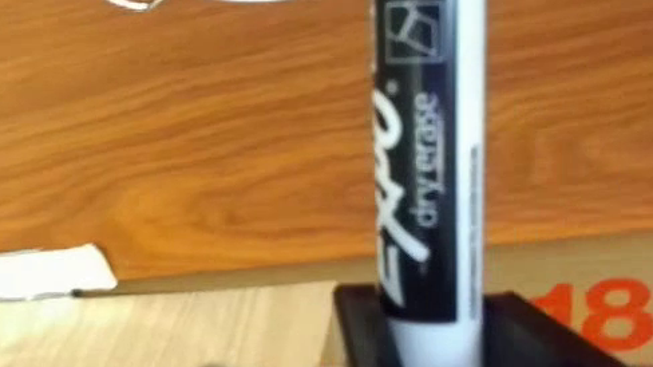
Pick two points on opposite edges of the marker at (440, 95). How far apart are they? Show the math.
Actual size ≈ 1.6 cm
Edge pixels: (372, 95), (486, 95)
Size in the image = 486 − 372 = 114 px
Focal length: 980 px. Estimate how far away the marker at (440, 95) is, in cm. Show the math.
Depth = focal length × actual size / size in the image = 980 × 1.6 / 114 = 13.8 cm
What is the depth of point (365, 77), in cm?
33.9
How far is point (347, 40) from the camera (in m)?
0.331
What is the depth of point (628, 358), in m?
0.320
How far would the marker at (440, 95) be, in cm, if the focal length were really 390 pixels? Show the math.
Depth = focal length × actual size / size in the image = 390 × 1.6 / 114 = 5.5 cm
